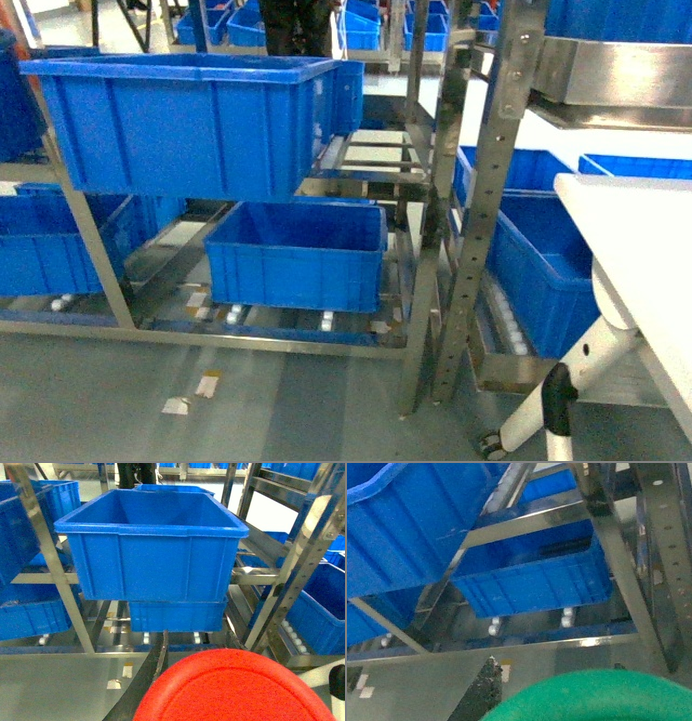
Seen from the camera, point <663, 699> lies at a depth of 67mm.
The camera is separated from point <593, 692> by 69mm.
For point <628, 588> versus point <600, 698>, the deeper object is point <628, 588>.
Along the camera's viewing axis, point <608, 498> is 587mm out.
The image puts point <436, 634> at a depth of 1233mm.
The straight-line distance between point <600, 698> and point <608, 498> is 561mm.
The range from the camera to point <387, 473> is 469mm.
